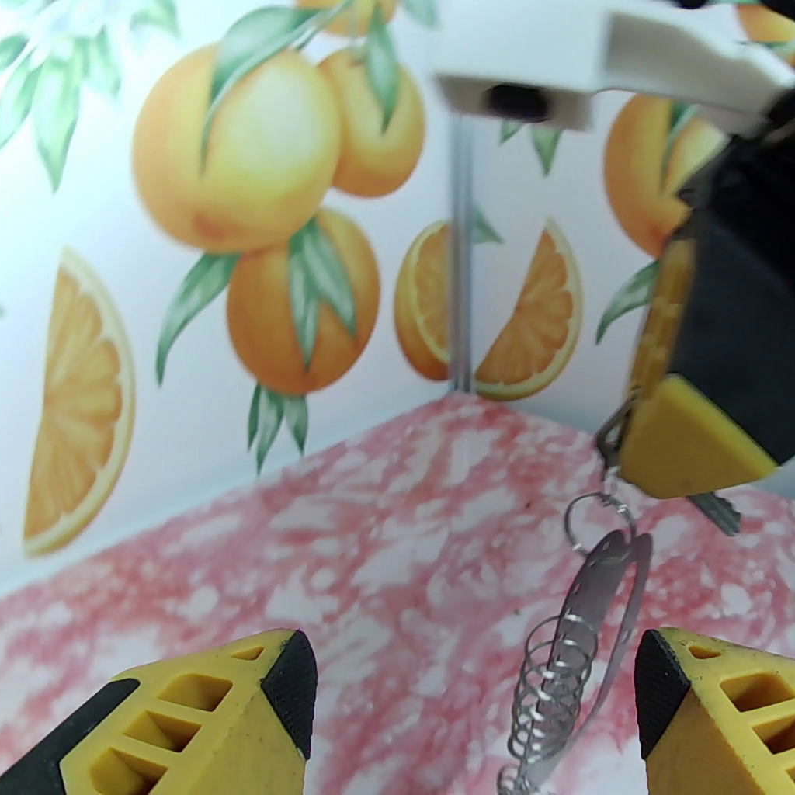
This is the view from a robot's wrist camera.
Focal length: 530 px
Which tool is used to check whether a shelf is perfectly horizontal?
A spirit level.
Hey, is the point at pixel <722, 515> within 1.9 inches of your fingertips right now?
No.
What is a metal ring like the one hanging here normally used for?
Holding keys or small items together.
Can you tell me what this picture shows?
Yellow and black gripper fingers are over a red and white marbled surface, with a metal ring and spiral wire hanging from another gripper in front of fruit-patterned walls.
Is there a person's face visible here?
No, there isn't.
